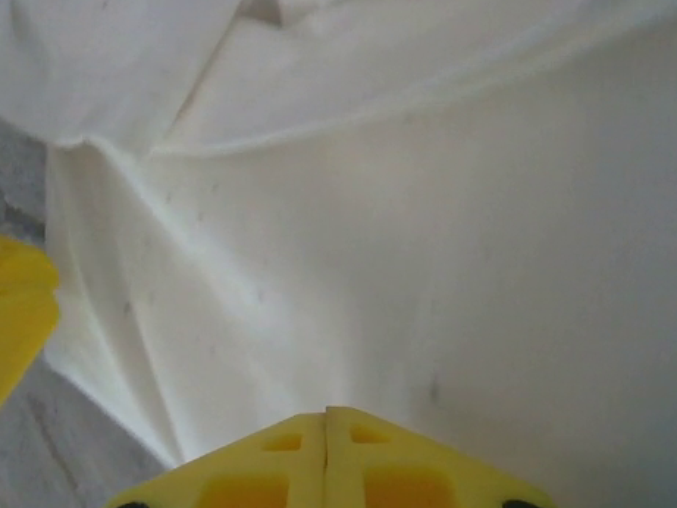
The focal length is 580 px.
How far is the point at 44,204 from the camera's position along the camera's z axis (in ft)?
0.995

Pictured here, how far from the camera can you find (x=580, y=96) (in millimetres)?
118

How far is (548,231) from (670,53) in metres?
0.041

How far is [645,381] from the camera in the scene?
0.116 m

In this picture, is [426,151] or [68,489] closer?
[426,151]

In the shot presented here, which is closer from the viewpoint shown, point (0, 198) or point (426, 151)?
point (426, 151)

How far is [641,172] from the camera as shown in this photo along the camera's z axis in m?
0.114

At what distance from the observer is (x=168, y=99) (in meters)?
0.161

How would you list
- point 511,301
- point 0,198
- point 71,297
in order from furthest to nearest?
1. point 0,198
2. point 71,297
3. point 511,301

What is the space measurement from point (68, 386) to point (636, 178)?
292 mm

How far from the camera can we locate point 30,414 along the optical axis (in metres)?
0.348

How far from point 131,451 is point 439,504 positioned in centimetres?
23.0

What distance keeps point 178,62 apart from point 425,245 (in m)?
0.087

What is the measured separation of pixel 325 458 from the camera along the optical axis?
0.249ft

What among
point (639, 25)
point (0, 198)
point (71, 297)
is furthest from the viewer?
point (0, 198)

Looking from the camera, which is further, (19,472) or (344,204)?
(19,472)

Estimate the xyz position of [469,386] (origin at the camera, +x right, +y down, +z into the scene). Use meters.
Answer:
(0.030, 0.030, 0.134)

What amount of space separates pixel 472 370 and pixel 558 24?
0.076 m

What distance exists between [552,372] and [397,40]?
8.2cm

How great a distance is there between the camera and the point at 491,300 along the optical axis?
0.132 m

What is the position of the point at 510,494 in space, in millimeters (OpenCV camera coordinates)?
(19, 27, 67)

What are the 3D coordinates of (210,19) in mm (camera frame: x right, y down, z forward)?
(-36, -65, 155)

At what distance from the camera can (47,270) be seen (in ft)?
0.652
